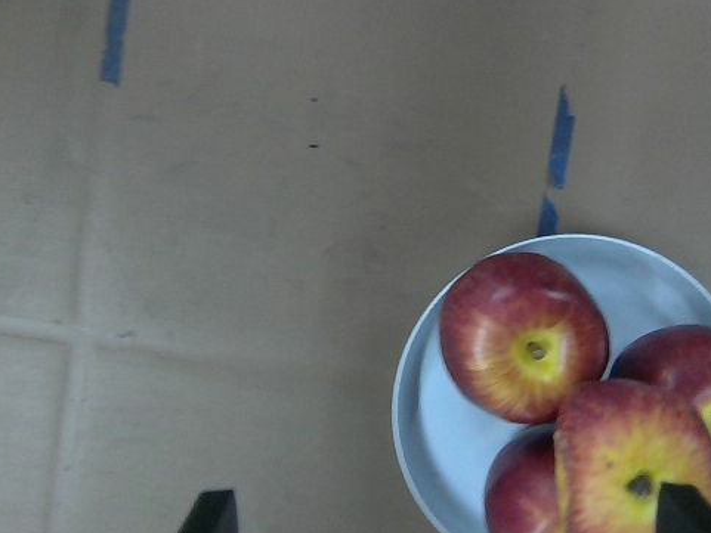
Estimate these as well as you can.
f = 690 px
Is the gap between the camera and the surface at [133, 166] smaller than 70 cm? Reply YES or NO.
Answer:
YES
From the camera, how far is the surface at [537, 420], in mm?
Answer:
297
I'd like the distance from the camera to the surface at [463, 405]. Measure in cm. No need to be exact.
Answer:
35
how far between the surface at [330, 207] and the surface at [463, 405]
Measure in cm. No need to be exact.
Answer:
12
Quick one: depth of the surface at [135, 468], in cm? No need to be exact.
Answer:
38
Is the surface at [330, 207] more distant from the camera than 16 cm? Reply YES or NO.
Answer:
YES
